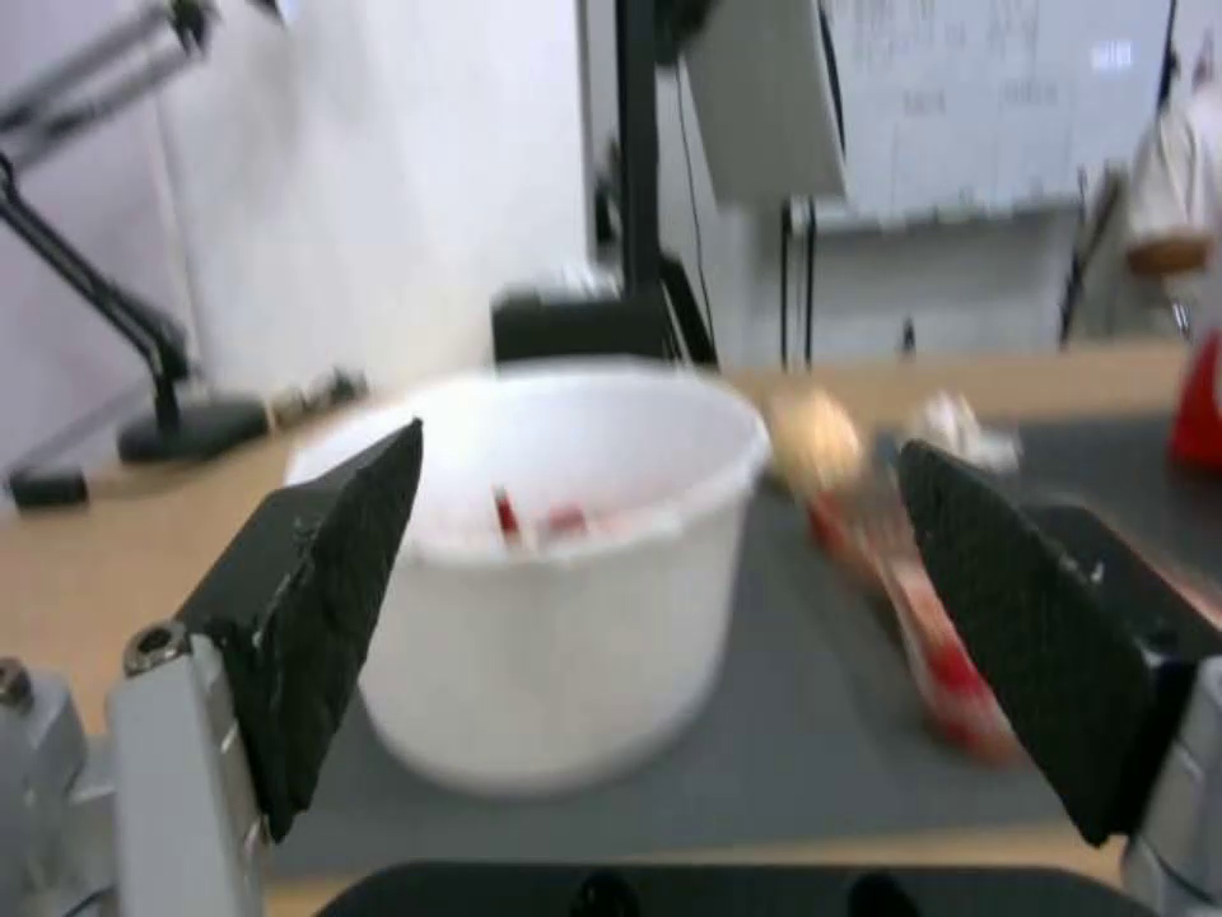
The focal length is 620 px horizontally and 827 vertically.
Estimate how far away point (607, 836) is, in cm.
24.5
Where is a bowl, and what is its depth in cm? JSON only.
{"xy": [560, 561], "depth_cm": 22.9}
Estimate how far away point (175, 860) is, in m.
0.057
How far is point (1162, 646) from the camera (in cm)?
7.3
